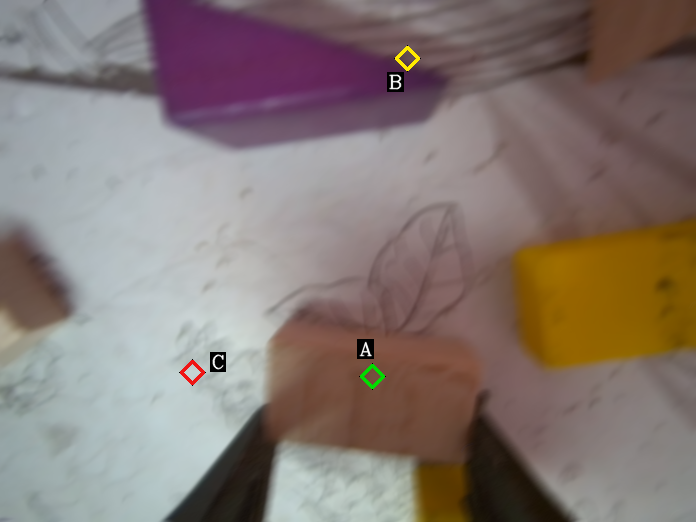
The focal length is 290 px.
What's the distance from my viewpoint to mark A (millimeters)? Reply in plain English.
Depth: 80 millimetres.
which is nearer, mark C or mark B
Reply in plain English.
I'd say mark B.
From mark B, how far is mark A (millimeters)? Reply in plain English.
Straight line: 84 millimetres.
